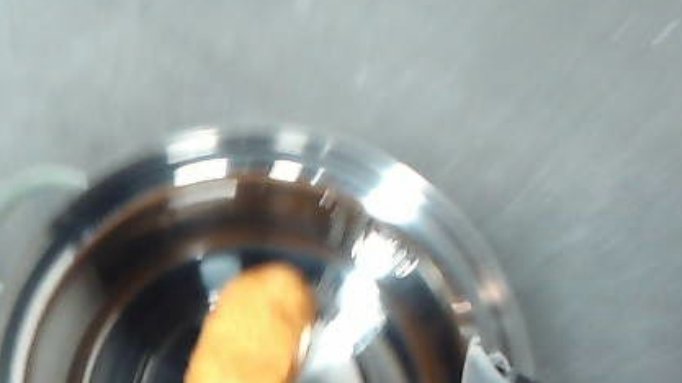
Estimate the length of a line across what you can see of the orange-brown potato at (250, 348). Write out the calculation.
Real size: about 4.9 cm
Endpoints: (202, 330), (297, 366)
Size in pixels = sqrt((297 - 202)^2 + (366 - 330)^2) = 102 px
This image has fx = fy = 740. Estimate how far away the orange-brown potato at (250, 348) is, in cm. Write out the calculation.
Depth = focal length * real size / size in pixels = 740 * 4.9 / 102 = 35.5 cm
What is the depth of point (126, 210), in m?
0.35
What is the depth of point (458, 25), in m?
0.54
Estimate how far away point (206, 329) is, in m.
0.36
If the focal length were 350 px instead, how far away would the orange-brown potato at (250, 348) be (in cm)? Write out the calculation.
Depth = focal length * real size / size in pixels = 350 * 4.9 / 102 = 16.8 cm
